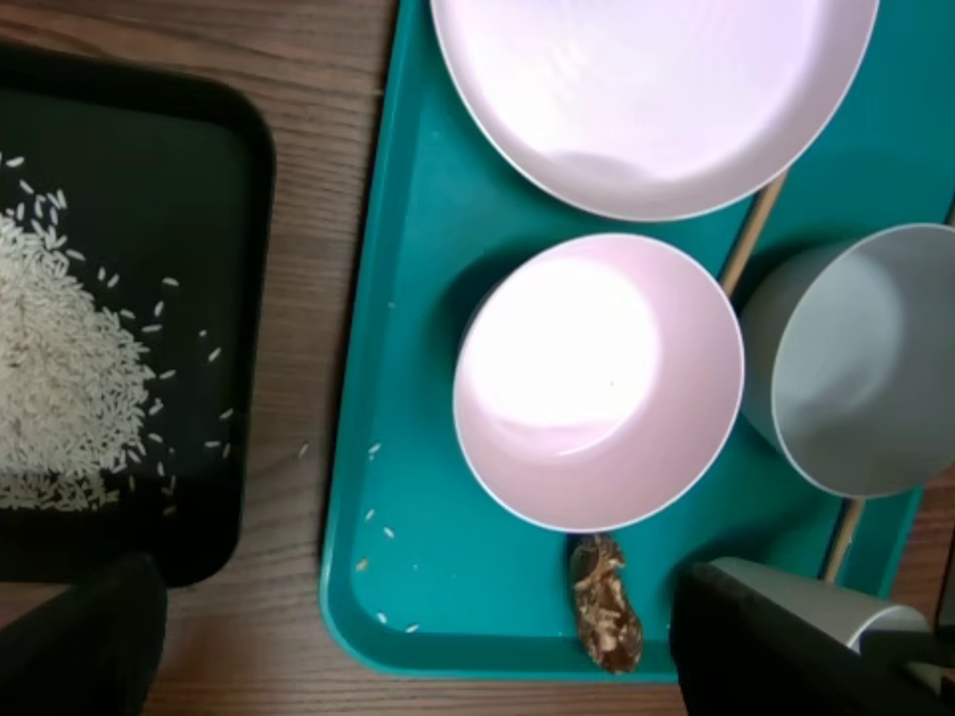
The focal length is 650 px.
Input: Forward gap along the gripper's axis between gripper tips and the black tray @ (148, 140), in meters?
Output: 0.187 meters
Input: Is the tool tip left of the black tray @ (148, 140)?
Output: no
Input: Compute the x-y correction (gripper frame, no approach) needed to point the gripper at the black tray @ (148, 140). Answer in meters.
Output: 0.104 meters left and 0.039 meters up
